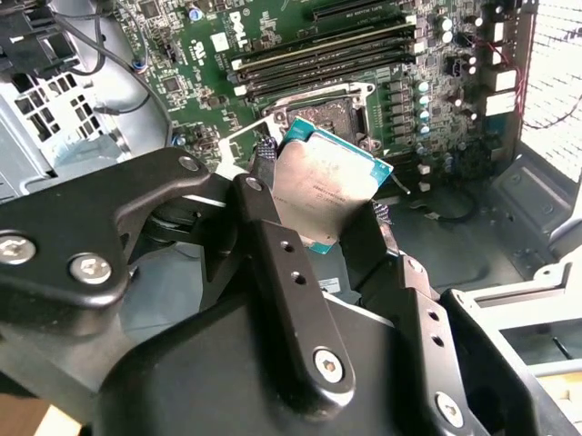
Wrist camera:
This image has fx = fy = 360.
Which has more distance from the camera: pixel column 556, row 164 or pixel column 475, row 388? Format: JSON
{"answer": "pixel column 556, row 164"}
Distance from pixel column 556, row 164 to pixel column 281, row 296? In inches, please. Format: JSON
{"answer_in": 11.2}
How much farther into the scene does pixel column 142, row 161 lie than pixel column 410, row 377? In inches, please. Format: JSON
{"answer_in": 0.8}
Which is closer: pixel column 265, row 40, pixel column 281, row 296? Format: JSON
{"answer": "pixel column 281, row 296"}
